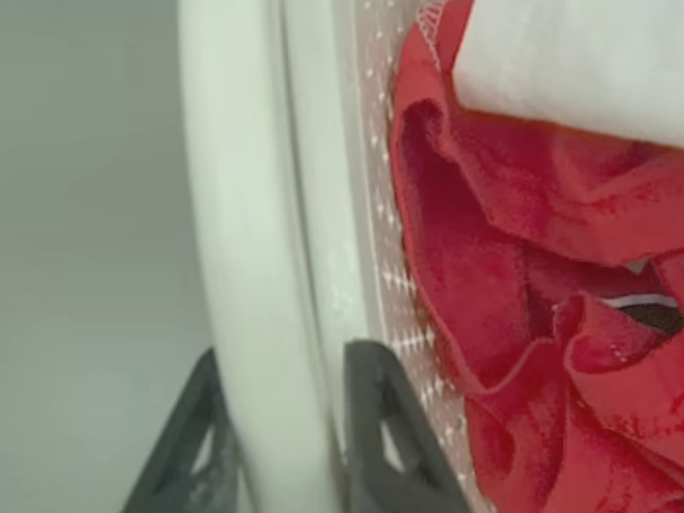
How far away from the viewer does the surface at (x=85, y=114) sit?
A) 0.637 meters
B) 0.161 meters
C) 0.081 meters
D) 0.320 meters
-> D
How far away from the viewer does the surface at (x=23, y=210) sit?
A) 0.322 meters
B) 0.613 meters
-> A
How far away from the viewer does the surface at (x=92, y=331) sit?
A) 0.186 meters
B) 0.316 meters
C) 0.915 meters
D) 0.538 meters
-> B
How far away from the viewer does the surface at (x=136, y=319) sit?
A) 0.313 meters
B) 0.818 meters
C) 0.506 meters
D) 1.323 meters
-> A
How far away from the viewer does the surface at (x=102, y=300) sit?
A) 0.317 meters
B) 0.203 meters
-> A
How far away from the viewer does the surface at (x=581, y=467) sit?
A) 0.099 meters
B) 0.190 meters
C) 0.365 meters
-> B
